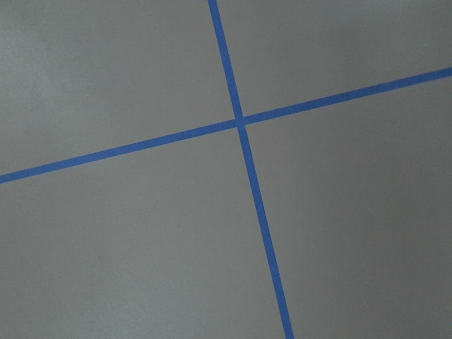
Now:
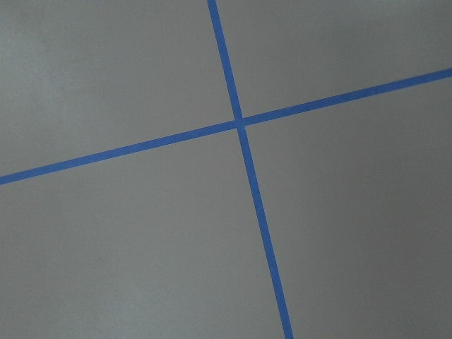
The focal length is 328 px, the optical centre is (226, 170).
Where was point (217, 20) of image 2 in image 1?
[218, 19]
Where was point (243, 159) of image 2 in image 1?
[243, 158]
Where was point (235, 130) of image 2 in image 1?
[235, 129]
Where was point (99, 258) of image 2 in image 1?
[99, 258]
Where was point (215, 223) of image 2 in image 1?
[215, 222]
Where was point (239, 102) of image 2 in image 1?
[240, 100]
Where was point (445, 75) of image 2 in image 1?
[446, 74]
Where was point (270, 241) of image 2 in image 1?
[270, 240]
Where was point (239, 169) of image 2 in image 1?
[239, 168]
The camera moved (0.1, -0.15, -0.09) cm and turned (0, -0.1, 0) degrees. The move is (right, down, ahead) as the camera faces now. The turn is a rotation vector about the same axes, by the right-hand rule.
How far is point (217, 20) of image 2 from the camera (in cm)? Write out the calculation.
Same point in image 1: (218, 19)
Lens distortion: small
Without the rotation = (218, 19) rotated by (0, 0.1, 0) degrees = (219, 19)
Parallax in x = 219 - 217 = 2 px, too small to triangulate
Estimated depth ≈ 39.6 cm
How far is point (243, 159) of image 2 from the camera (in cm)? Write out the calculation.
Same point in image 1: (243, 158)
Lens distortion: small
Without the rotation = (243, 158) rotated by (0, 0.1, 0) degrees = (244, 158)
Parallax in x = 244 - 243 = 1 px, too small to triangulate
Estimated depth ≈ 39.8 cm
